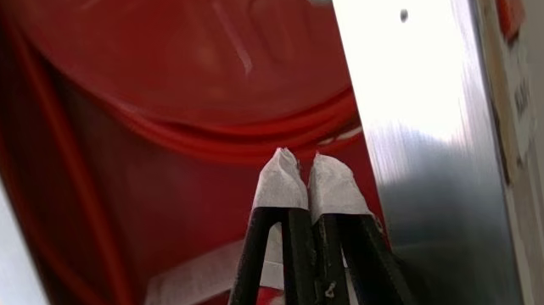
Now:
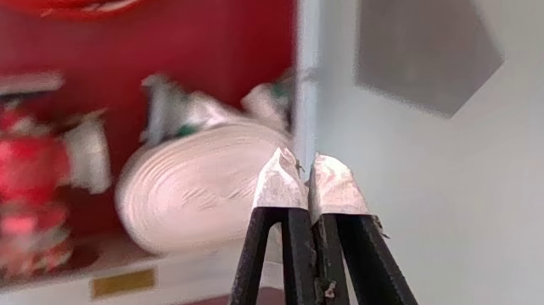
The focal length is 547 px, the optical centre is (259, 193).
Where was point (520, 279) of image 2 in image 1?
out of view
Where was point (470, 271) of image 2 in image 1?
out of view
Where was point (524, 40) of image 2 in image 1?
out of view
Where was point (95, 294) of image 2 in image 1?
out of view
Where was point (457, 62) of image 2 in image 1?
out of view
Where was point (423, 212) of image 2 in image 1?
out of view
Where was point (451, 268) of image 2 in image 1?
out of view
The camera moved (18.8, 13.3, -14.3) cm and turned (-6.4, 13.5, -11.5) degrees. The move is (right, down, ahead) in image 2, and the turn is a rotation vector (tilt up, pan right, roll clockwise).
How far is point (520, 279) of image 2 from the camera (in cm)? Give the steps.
Same point in image 1: out of view, so can't triangulate
Depth ~ 47.4 cm
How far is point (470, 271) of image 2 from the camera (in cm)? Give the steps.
Same point in image 1: out of view, so can't triangulate
Depth ~ 53.1 cm
